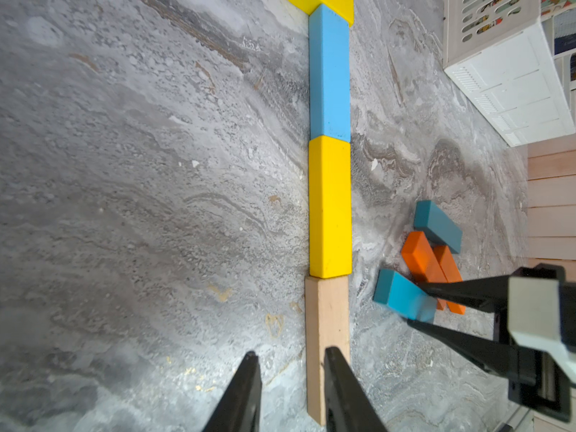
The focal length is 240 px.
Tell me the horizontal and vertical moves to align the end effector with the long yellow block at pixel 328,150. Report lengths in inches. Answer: Right: 1.0 in, up: 2.1 in
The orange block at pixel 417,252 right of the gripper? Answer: Yes
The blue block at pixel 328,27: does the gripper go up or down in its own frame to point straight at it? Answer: Up
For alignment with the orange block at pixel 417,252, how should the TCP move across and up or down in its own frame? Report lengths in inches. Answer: Right: 4.8 in, down: 1.8 in
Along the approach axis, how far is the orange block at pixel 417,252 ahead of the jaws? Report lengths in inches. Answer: 5.3 in
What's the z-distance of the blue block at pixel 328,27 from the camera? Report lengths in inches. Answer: 6.6 in
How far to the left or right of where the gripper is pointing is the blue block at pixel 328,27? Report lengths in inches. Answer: Right: 1.0 in
